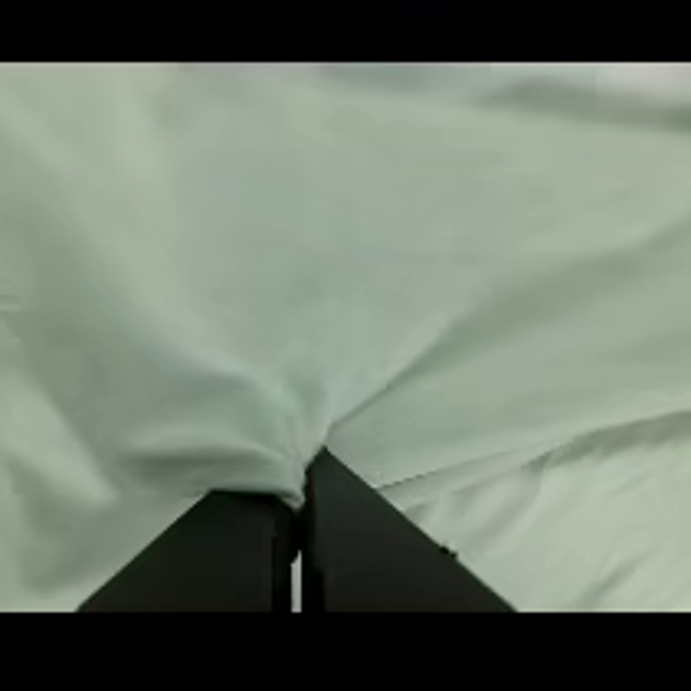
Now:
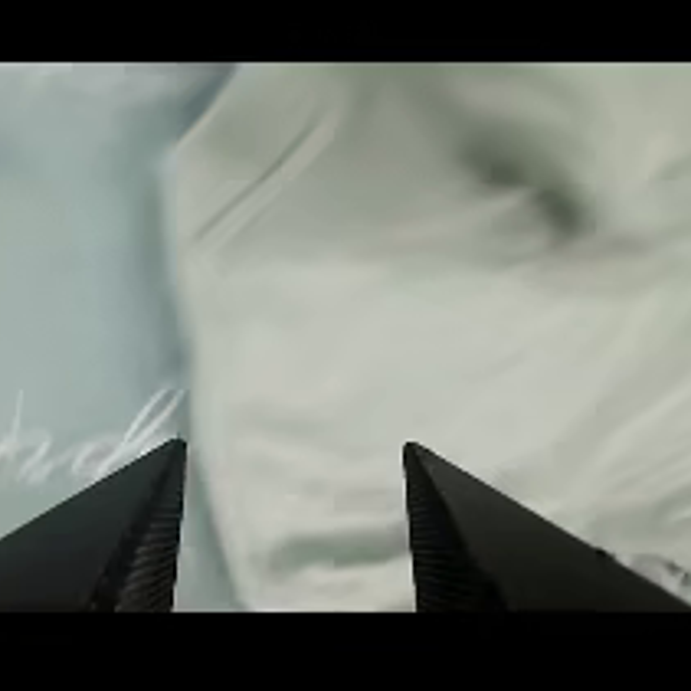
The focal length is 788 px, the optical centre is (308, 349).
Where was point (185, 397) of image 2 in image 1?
out of view
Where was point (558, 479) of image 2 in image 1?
out of view
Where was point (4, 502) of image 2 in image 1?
out of view
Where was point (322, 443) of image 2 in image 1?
out of view
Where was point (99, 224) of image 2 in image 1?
out of view
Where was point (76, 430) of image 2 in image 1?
out of view
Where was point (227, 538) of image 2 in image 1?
out of view
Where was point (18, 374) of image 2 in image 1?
out of view
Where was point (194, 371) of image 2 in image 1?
out of view
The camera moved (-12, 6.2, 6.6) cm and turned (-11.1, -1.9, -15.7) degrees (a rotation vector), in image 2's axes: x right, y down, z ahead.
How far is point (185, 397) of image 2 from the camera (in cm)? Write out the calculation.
Same point in image 1: out of view, so can't triangulate
Depth ≈ 23.7 cm
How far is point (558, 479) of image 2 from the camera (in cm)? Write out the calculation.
Same point in image 1: out of view, so can't triangulate
Depth ≈ 32.8 cm
